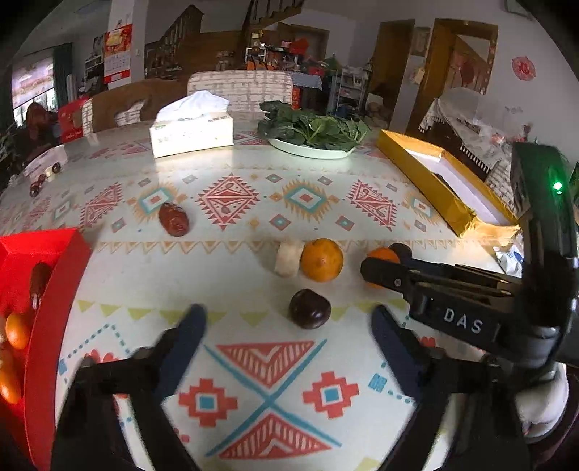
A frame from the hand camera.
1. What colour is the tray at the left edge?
The tray at the left edge is red.
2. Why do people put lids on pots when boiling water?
A lid traps heat, so the water boils faster.
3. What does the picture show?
Small fruit-like items lie on a table with a patterned cloth, with blurry black gripper fingers in front and household items behind.
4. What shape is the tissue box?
The tissue box is rectangular.
5. camera to the spot at pixel column 353, row 329 distance pls
Answer in centimetres. Reply in plain English.
Roughly 15 cm from the viewpoint.
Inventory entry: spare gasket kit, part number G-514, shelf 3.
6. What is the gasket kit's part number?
The gasket kit's part number is G-514.
